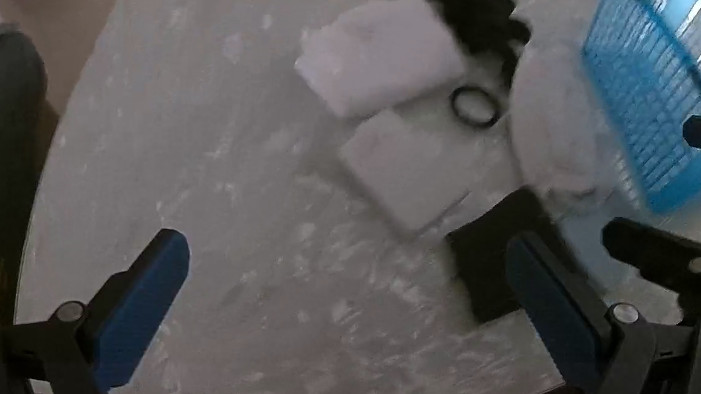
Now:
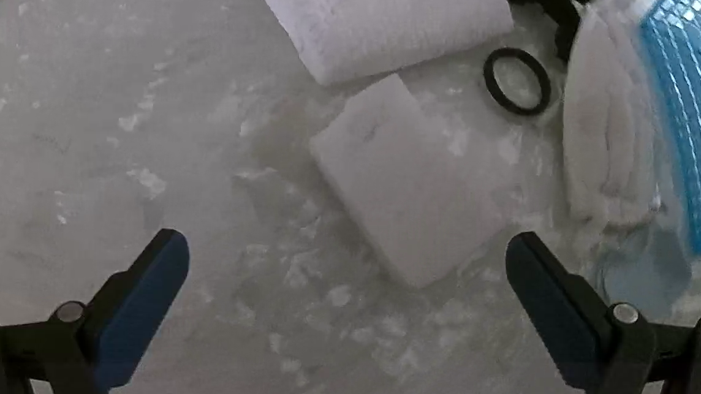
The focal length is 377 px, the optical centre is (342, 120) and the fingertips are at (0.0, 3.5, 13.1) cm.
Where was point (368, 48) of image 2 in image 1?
[370, 93]
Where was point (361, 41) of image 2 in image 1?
[366, 90]
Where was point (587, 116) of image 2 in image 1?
[529, 124]
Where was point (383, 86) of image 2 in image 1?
[381, 116]
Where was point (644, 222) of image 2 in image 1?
[592, 189]
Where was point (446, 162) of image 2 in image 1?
[430, 160]
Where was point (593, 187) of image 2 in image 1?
[539, 169]
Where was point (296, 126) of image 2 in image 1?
[328, 146]
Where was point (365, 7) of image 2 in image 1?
[367, 68]
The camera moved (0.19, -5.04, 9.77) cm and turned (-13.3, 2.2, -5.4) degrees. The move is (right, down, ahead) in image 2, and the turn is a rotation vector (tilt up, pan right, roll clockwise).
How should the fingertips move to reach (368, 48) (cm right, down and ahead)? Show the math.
Same point in image 1: (370, 93)
Lens distortion: small
With the camera's turn undone = (370, 93) rotated by (13.3, -2.2, 5.4) degrees = (363, 4)
Shift in y = 4 - 48 = -44 px
Pixels from centre = 4 - 120 = -116 px
Depth = (focal length * move down - pixels from centre * move ahead) / shift = (377 * (-5.04) - (-116) * 9.77) / (-44) = (-1900.08 - (-1133.32)) / (-44) = -766.76 / (-44) = 17.4 cm
Right of the camera = (x - centre x) * depth / focal length = (368 - 342) * 17.4 / 377 = 1.2 cm
Down from the camera = (y - centre y) * depth / focal length = (48 - 120) * 17.4 / 377 = -3.3 cm
Offset = (right, down, depth) - fingertips = (1.2, -3.3, 17.4) - (0.0, 3.5, 13.1) = (1.2, -6.8, 4.3) cm
Between the fingers? no
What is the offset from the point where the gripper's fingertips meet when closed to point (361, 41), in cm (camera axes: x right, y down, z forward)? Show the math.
Same point in image 1: (366, 90)
Lens distortion: small
With the camera's turn undone = (366, 90) rotated by (13.3, -2.2, 5.4) degrees = (359, 1)
Shift in y = 1 - 41 = -40 px
Pixels from centre = 1 - 120 = -119 px
Depth = (focal length * move down - pixels from centre * move ahead) / shift = (377 * (-5.04) - (-119) * 9.77) / (-40) = (-1900.08 - (-1162.63)) / (-40) = -737.45 / (-40) = 18.4 cm
Right of the camera = (x - centre x) * depth / focal length = (361 - 342) * 18.4 / 377 = 0.9 cm
Down from the camera = (y - centre y) * depth / focal length = (41 - 120) * 18.4 / 377 = -3.9 cm
Offset = (right, down, depth) - fingertips = (0.9, -3.9, 18.4) - (0.0, 3.5, 13.1) = (0.9, -7.4, 5.3) cm
Between the fingers? no
